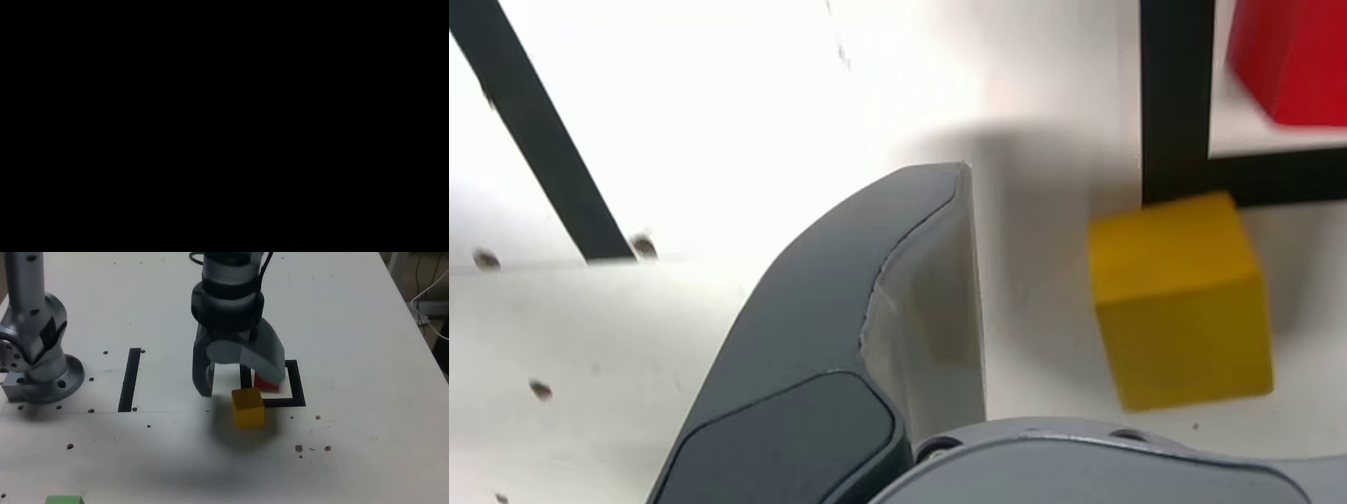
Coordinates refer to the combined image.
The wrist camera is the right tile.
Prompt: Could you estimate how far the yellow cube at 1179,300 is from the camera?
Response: Looks like 15 cm.

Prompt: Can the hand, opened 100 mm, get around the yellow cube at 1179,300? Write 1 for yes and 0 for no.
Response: 1

